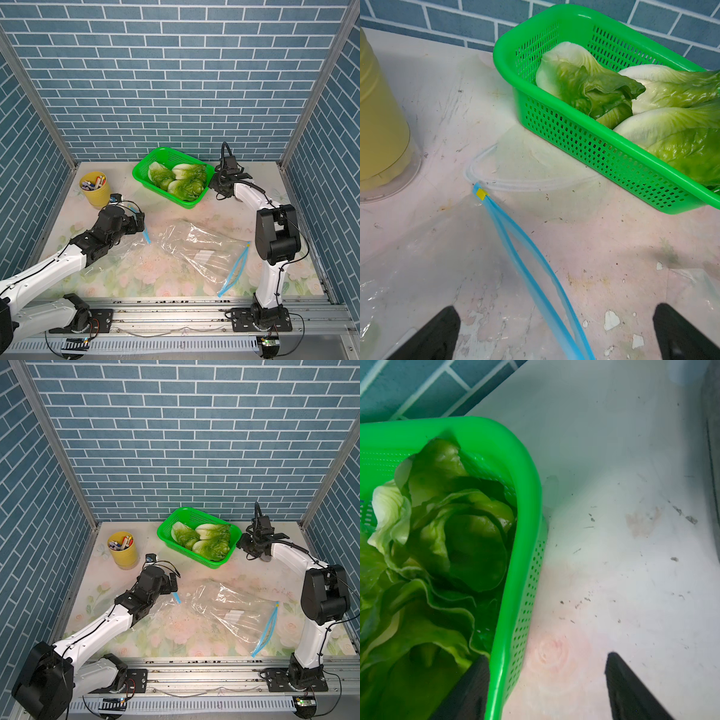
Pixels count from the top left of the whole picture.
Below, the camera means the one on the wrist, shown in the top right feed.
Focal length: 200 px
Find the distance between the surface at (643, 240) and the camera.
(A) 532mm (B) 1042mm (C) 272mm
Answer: C
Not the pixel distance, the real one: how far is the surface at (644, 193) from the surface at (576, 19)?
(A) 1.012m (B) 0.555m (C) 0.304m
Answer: C
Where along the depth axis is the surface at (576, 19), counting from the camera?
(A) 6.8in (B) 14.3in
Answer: B
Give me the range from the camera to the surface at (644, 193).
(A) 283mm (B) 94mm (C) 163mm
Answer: A
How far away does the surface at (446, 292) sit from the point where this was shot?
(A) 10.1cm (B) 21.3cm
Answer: B
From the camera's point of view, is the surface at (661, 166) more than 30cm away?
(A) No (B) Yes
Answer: A
